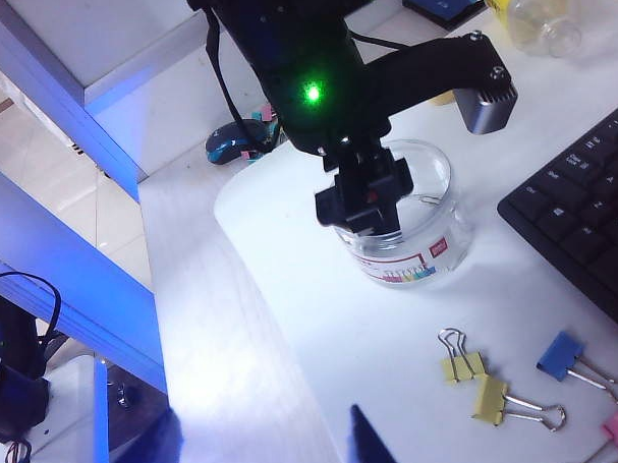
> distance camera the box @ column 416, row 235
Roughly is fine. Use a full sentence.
In this image, the depth of the box @ column 416, row 235 is roughly 31 centimeters.
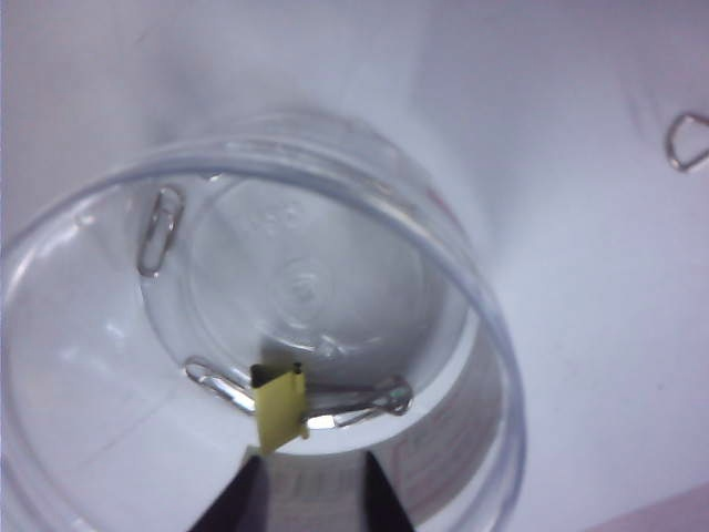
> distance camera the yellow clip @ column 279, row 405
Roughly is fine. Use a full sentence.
In this image, the depth of the yellow clip @ column 279, row 405 is roughly 14 centimeters.
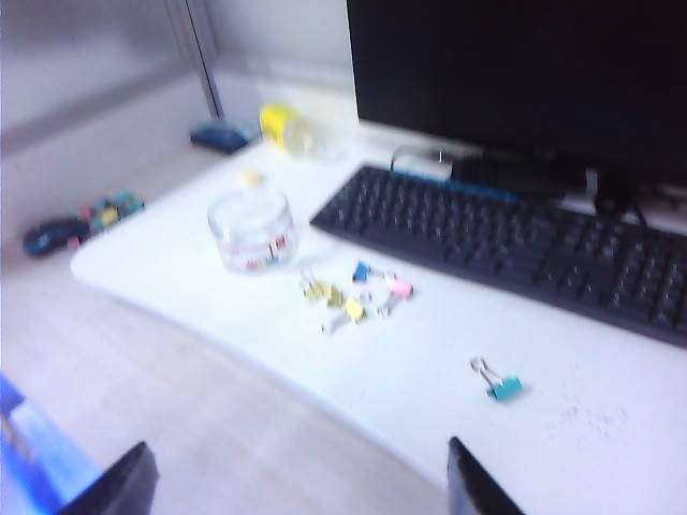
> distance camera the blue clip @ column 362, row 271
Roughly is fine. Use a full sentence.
In this image, the depth of the blue clip @ column 362, row 271 is roughly 57 centimeters.
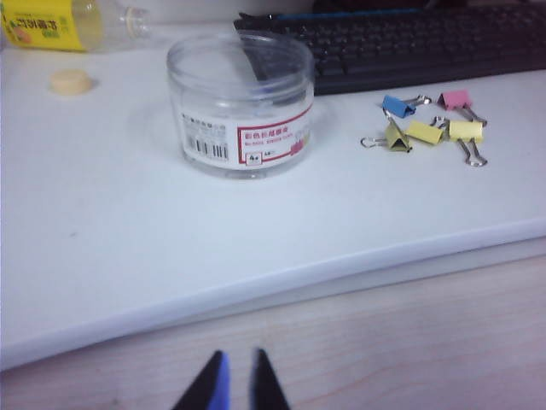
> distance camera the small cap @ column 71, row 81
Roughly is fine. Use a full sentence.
In this image, the depth of the small cap @ column 71, row 81 is roughly 35 centimeters.
